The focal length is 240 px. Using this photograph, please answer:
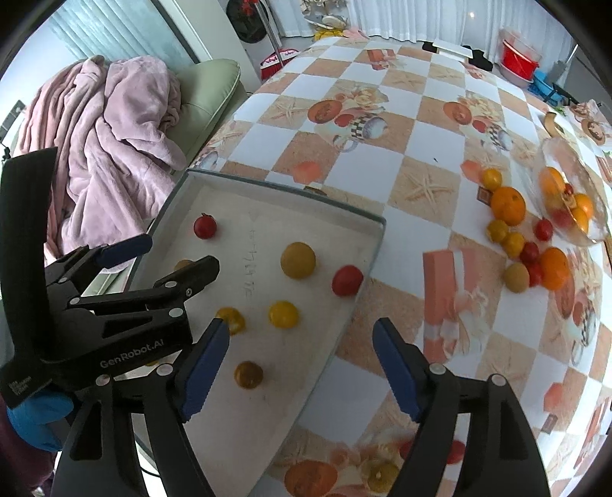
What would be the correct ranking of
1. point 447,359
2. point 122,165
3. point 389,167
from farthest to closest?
point 122,165 > point 389,167 > point 447,359

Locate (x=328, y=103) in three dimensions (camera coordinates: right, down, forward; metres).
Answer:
(0.036, -0.203, 0.252)

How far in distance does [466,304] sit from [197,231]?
24.2 centimetres

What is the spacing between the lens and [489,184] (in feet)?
0.522

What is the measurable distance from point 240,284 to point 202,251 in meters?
0.058

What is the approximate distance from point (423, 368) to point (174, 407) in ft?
0.284

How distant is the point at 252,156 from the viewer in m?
0.248

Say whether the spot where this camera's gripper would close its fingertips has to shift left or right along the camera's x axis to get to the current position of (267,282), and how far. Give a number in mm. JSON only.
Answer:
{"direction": "left", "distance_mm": 27}

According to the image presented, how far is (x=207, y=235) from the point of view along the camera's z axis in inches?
8.23

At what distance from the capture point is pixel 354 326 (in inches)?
6.65

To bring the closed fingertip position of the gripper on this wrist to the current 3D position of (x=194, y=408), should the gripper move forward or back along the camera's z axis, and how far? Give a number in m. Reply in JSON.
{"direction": "back", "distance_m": 0.066}

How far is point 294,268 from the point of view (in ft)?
0.559

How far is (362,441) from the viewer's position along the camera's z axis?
0.137m

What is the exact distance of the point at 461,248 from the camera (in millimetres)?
162

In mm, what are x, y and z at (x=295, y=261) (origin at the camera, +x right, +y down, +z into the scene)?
(-3, 0, 170)

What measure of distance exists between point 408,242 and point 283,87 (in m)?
0.287

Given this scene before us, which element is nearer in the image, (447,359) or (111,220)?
(447,359)

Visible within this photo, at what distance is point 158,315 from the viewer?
89 millimetres

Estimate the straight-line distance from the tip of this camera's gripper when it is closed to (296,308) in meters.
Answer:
0.040

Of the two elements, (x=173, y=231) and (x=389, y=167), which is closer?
(x=389, y=167)

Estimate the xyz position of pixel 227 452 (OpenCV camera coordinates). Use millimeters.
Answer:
(-66, 173, 154)

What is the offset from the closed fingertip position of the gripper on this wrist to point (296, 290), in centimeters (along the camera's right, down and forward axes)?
(-0.4, -1.4, 5.4)

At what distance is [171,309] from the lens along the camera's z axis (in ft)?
0.309

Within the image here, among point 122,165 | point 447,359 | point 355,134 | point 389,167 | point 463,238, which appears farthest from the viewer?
point 122,165

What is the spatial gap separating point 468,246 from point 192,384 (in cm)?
20.9

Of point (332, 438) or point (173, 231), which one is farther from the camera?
point (173, 231)

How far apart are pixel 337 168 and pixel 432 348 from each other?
182 millimetres
